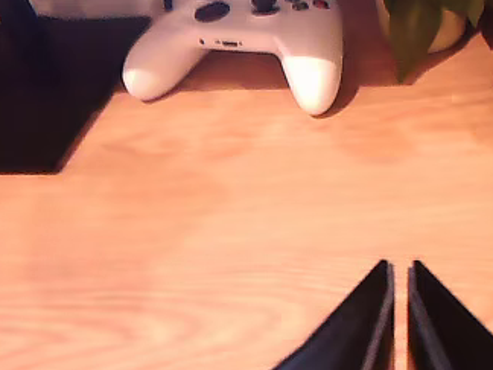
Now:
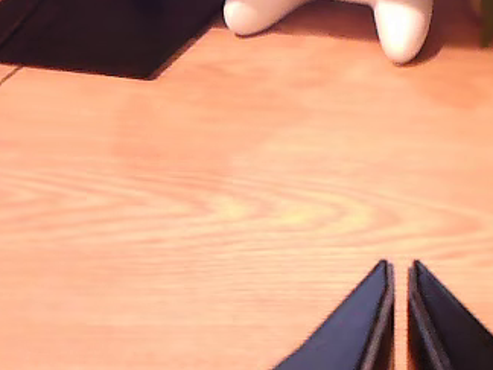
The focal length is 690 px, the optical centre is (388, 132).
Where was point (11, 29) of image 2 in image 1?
out of view
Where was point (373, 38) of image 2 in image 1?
[286, 88]
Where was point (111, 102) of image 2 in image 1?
[17, 210]
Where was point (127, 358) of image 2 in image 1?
out of view
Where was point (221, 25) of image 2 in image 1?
[124, 90]
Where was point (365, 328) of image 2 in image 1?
on the gripper
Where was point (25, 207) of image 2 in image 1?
out of view
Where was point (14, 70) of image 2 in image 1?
out of view
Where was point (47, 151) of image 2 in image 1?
out of view
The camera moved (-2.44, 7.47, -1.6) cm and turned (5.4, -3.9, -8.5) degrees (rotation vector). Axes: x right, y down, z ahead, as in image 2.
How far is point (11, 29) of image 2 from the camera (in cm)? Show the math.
Same point in image 1: out of view, so can't triangulate
Depth ≈ 52.7 cm
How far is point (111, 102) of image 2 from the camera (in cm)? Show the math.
Same point in image 1: (17, 210)
Lens distortion: small
With the camera's turn undone = (17, 210) rotated by (-5.4, 3.9, 8.5) degrees = (60, 221)
Disparity in y = 221 - 102 = 119 px
Pixels from centre = 221 - 132 = 89 px
Depth = (focal length × move down - pixels from centre × move ahead) / disparity = (690 × 7.47 - 89 × (-1.6)) / 119 = (5154.3 - (-142.4)) / 119 = 5296.7 / 119 = 44.5 cm
